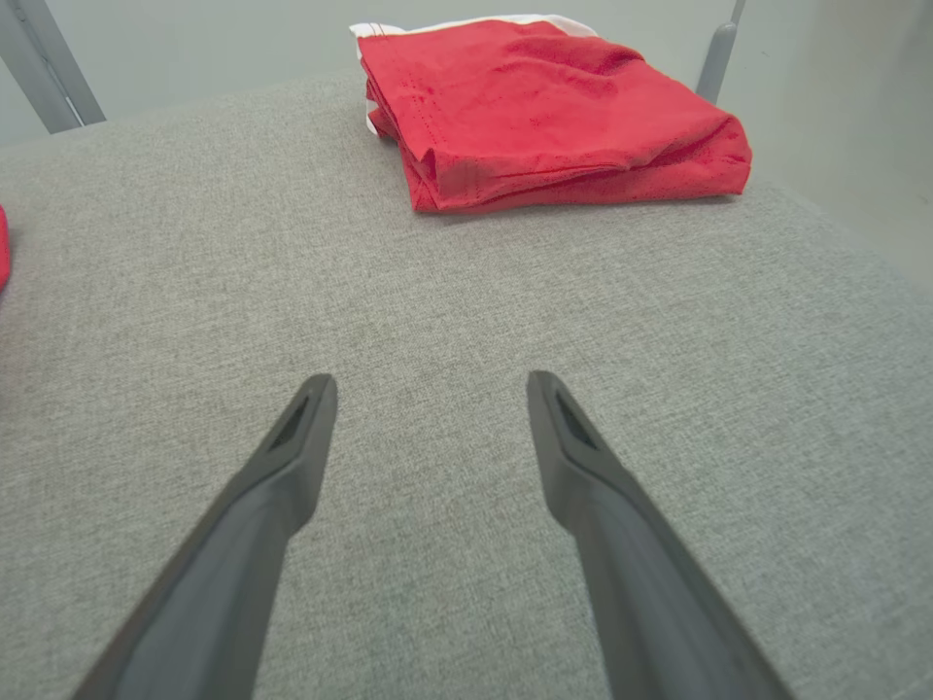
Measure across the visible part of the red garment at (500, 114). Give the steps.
Physical span ~ 17.1 cm
Opposite edges: (373, 123), (705, 101)
Apparent span = sqrt((705 - 373)**2 + (123 - 101)**2) = 333 px
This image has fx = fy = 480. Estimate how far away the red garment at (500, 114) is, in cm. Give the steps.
Distance = focal length * physical span / apparent span = 480 * 17.1 / 333 = 24.6 cm
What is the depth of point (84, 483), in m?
0.150
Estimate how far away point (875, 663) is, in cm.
11.7
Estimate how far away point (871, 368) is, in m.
0.169
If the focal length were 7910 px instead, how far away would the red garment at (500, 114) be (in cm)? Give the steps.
Distance = focal length * physical span / apparent span = 7910 * 17.1 / 333 = 406.2 cm
